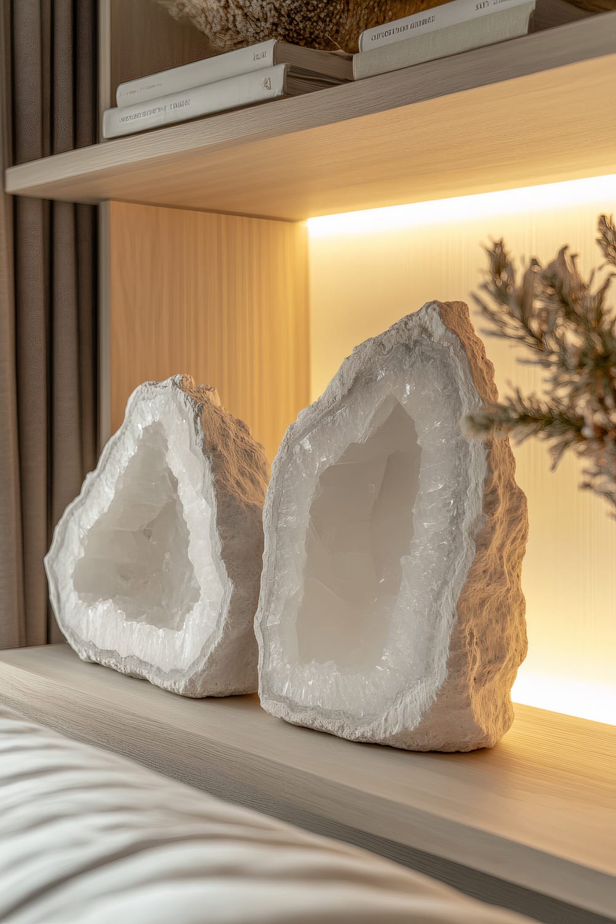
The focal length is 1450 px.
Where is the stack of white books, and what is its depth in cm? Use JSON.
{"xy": [223, 85], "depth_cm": 131.6}
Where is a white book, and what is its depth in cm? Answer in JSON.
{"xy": [234, 68], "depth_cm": 131.0}
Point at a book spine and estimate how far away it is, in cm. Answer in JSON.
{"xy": [197, 103], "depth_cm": 134.4}
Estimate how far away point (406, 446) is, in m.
1.385
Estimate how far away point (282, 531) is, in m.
1.339
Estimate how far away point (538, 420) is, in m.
0.839
